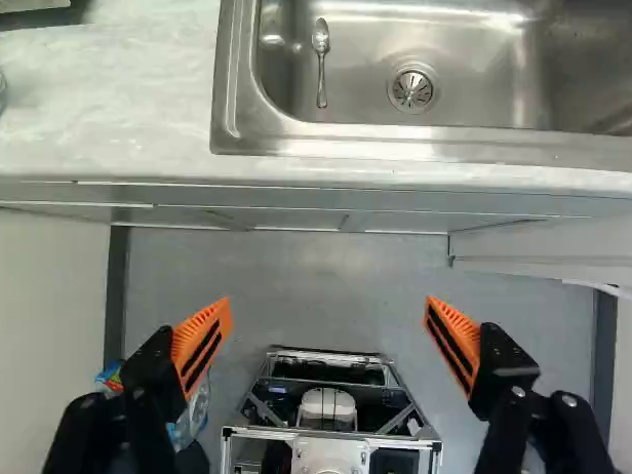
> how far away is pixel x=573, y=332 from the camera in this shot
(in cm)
approximately 109.1cm
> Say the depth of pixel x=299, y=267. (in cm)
approximately 116.2cm
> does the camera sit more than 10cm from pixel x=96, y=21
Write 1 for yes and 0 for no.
1
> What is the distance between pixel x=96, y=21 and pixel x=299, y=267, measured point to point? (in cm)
approximately 96.5cm
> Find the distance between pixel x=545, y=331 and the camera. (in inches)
approximately 43.4in
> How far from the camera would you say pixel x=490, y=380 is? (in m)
approximately 0.104m
